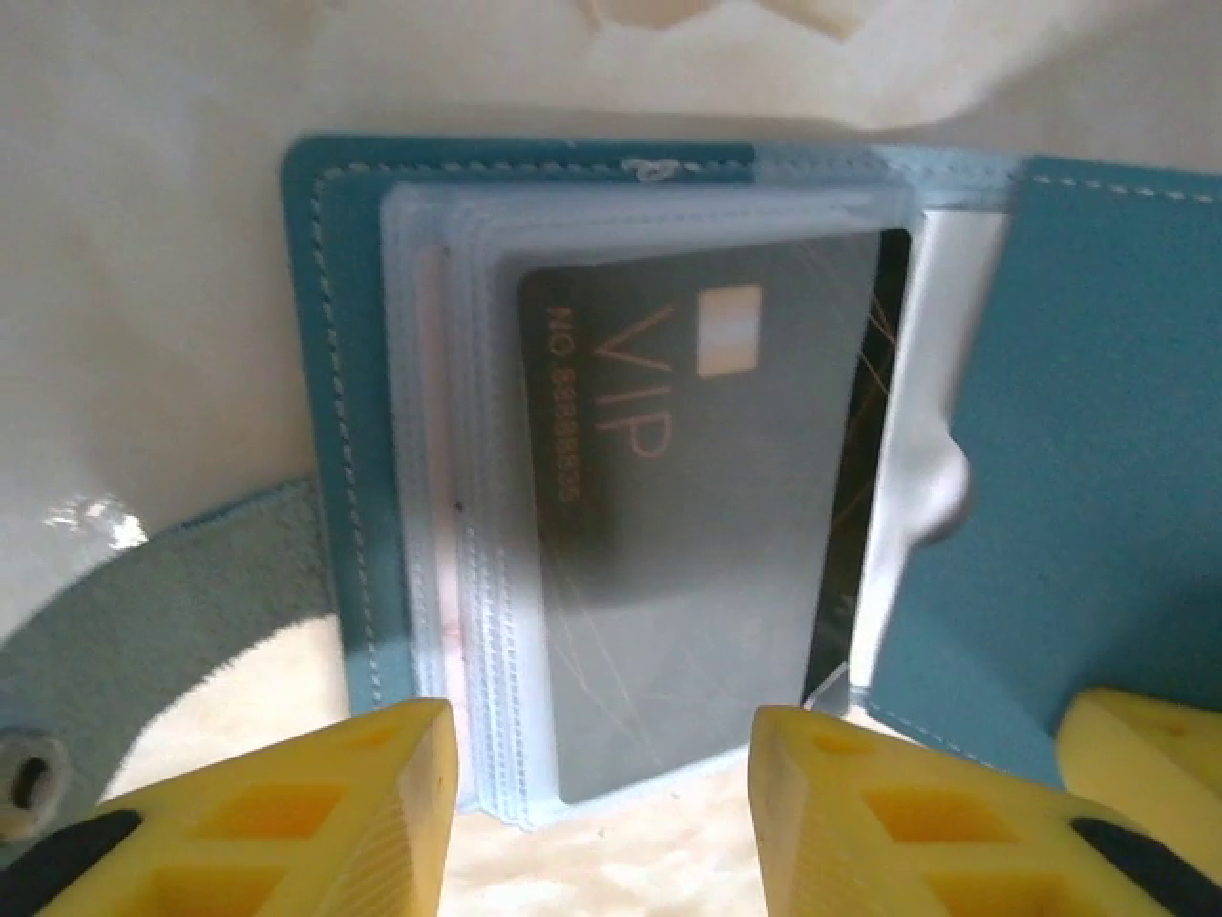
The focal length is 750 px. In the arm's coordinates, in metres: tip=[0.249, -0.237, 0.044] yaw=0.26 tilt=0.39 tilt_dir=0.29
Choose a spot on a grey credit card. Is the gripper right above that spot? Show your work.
Grey credit card: pixel (690, 377)
Spot straight below the gripper: (557, 651)
Gap right in the image ≈ 0.018 m
Gap up in the image ≈ 0.040 m
Image right, in the arm's axes = (cos(yaw), sin(yaw)) = (cos(0.26), sin(0.26)) = (0.966, 0.257)
Image up, in the arm's axes = (-sin(yaw), cos(yaw)) = (-0.257, 0.966)
Move = gap right × image right + gap up × image up = 0.018 × (0.966, 0.257) + 0.040 × (-0.257, 0.966) = (0.007, 0.043) m
Target = tip + move = (0.249, -0.237) + (0.007, 0.043) = (0.256, -0.194) m
Length of the move = √(0.007² + 0.043²) = 0.044 m
Lined up (within 0.02 m)? 0.044 ≥ 0.02, so no
